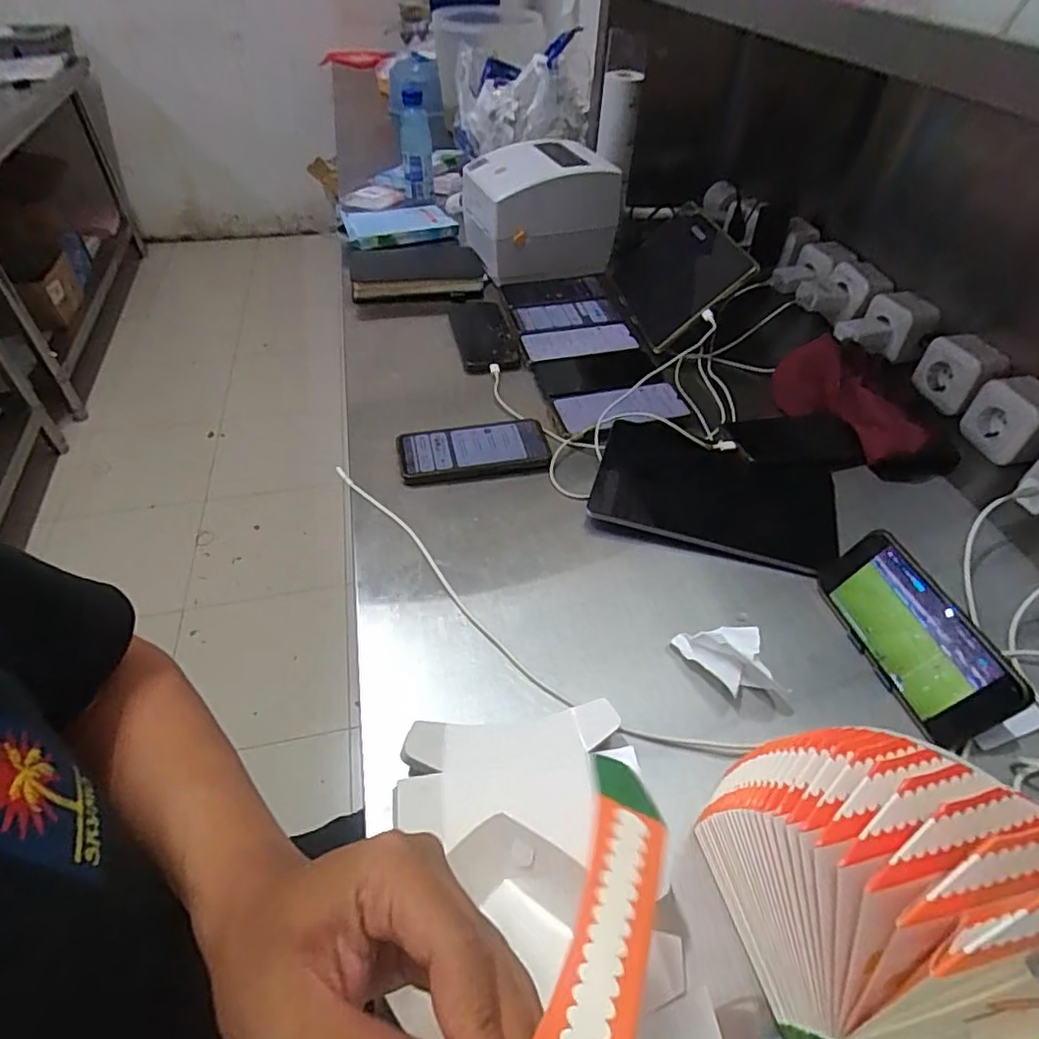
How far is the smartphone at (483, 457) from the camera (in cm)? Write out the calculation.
Edge pixels: (399, 462), (549, 443)
True size across the view ≈ 17.4 cm
Size in pixels = √((549 − 399)² + (462 − 443)²) = 151 px
Focal length ≈ 600 px
Depth = focal length × true size / size in pixels = 600 × 17.4 / 151 = 69.1 cm
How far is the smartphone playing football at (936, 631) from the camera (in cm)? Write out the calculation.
Edge pixels: (845, 552), (994, 728)
True size across the view ≈ 19.4 cm
Size in pixels = √((994 − 845)² + (728 − 552)²) = 231 px
Depth = focal length × true size / size in pixels = 600 × 19.4 / 231 = 50.4 cm
